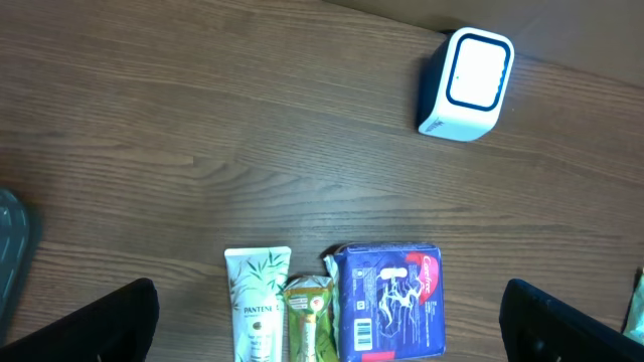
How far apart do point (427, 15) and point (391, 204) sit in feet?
0.91

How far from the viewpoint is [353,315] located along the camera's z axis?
35.6cm

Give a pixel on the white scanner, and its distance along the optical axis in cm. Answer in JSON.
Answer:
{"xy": [466, 84], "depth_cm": 40.3}

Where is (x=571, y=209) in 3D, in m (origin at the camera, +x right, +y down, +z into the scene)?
(0.376, 0.042, 0.492)

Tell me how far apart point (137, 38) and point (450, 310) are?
1.753 ft

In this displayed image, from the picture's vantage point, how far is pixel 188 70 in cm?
41.2

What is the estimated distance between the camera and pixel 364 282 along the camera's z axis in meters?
0.36

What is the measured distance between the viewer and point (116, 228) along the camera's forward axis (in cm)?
37.1

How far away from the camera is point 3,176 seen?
357mm

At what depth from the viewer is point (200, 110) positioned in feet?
1.34

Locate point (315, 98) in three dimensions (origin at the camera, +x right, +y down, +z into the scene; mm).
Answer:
(-11, -113, 439)

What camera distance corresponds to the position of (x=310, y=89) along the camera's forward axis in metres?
0.44

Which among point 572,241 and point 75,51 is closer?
point 75,51

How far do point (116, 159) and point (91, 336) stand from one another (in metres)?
0.37

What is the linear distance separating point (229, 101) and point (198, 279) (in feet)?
0.73

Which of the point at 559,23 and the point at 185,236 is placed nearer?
the point at 185,236

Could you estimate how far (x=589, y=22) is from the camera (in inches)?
17.09

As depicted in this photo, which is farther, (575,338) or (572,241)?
(572,241)
